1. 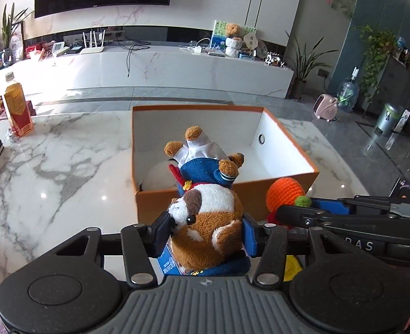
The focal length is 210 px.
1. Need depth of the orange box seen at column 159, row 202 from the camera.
238 mm
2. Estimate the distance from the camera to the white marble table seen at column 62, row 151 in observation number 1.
386 mm
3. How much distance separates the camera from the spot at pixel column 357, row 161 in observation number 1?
1657 mm
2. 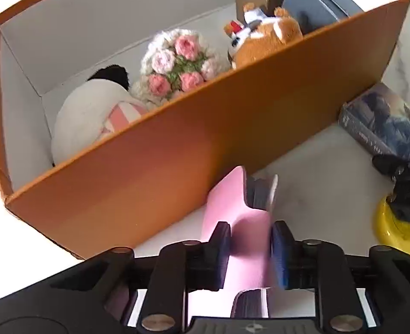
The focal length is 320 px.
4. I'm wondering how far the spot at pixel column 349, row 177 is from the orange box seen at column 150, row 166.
151 mm
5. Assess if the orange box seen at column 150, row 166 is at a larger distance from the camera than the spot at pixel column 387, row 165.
No
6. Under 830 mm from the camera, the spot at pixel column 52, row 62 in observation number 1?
No
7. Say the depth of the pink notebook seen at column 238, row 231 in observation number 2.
135 mm
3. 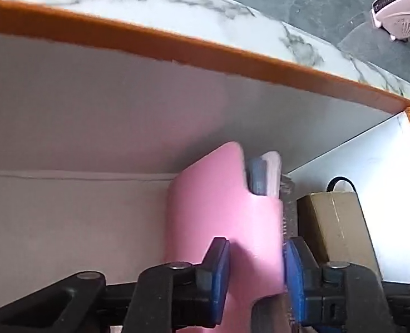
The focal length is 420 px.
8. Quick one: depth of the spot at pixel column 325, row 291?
99 mm
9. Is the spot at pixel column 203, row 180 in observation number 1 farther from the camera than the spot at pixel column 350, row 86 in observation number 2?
No
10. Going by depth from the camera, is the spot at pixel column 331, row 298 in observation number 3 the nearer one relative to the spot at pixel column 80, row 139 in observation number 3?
Yes
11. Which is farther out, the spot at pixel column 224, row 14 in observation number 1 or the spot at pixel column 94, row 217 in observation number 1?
The spot at pixel column 224, row 14 in observation number 1
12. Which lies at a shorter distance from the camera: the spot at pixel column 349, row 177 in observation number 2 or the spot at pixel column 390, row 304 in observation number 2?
The spot at pixel column 390, row 304 in observation number 2
